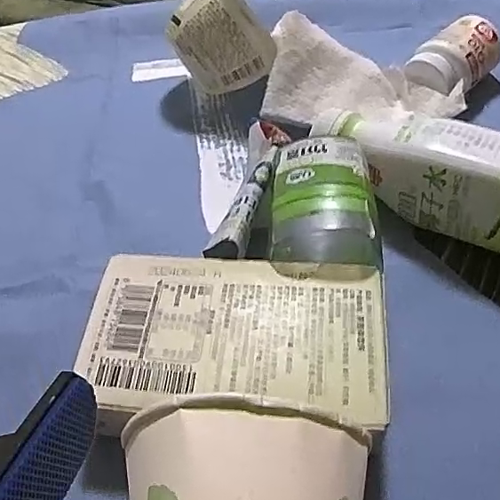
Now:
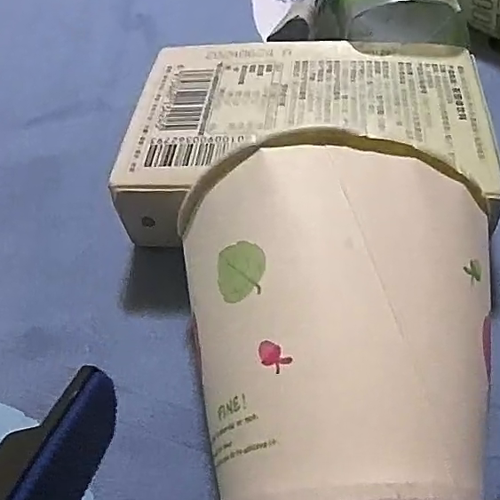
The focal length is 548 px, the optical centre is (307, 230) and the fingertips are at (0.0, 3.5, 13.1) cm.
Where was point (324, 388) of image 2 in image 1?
out of view
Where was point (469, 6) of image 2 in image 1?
[395, 203]
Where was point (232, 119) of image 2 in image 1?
[166, 345]
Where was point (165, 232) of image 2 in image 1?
[114, 433]
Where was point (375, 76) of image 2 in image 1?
[290, 304]
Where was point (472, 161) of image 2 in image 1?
[362, 395]
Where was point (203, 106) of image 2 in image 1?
[144, 327]
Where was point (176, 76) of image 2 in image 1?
[122, 291]
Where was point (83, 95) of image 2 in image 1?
[47, 272]
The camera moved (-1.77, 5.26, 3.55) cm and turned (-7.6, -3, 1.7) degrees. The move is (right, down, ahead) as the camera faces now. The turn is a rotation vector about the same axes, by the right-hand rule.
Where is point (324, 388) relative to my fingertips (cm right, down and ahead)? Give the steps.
Same point in image 1: out of view, so can't triangulate
Depth by eye ~ 9.3 cm
Right of the camera = (x - centre x) * depth / focal length = (324 - 307) * 9.3 / 548 = 0.3 cm
Down from the camera = (y - centre y) * depth / focal length = (388 - 230) * 9.3 / 548 = 2.7 cm
From the fingertips = (right, down, depth) - fingertips = (0.3, 2.7, 9.3) - (0.0, 3.5, 13.1) = (0.3, -0.8, -3.8) cm
If I closed now, would that point be between the fingertips? maybe
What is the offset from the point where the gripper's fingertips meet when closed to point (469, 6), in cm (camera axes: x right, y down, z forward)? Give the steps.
Same point in image 1: (395, 203)
Lens distortion: too large to triangulate
Depth by eye ~ 23.7 cm
Right of the camera ~ 7.7 cm
Down from the camera ~ -10.7 cm
From the fingertips = (right, down, depth) - fingertips = (7.7, -10.7, 23.7) - (0.0, 3.5, 13.1) = (7.7, -14.2, 10.6) cm
If I closed now, would that point be between the fingertips? no
